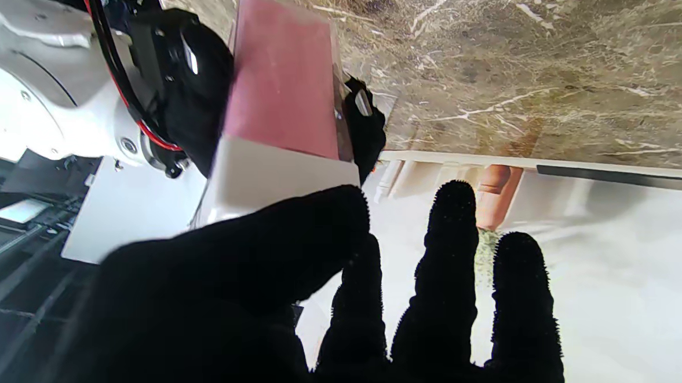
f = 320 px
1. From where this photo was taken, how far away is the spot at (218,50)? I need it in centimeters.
13.7cm
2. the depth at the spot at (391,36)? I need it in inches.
15.4in
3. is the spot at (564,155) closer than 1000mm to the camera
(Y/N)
Y
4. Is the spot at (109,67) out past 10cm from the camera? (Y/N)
Y
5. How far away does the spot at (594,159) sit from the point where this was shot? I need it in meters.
0.504m
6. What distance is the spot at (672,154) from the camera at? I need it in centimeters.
39.7cm
